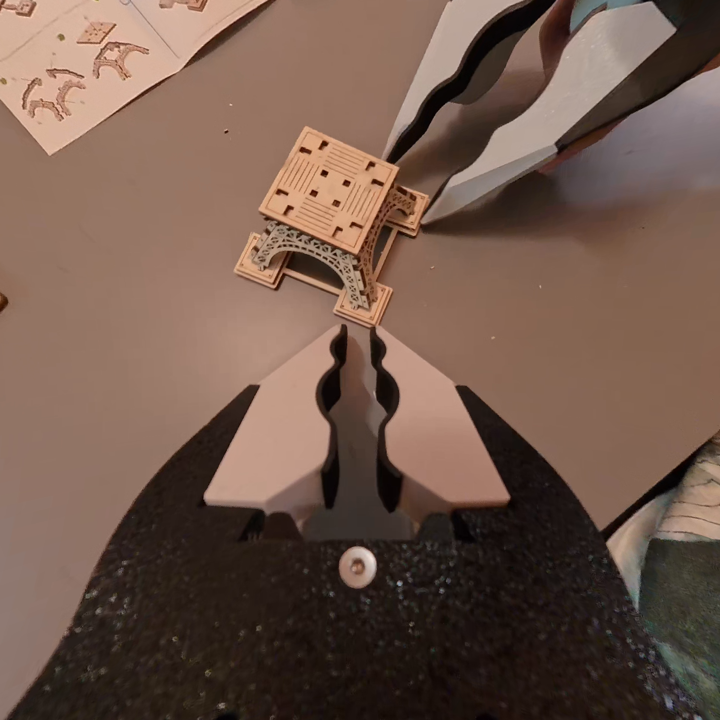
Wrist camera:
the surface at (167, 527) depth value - 2.3 in
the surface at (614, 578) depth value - 2.1 in
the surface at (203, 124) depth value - 7.1 in
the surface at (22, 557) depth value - 5.6 in
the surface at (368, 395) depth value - 6.3 in
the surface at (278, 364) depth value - 6.3 in
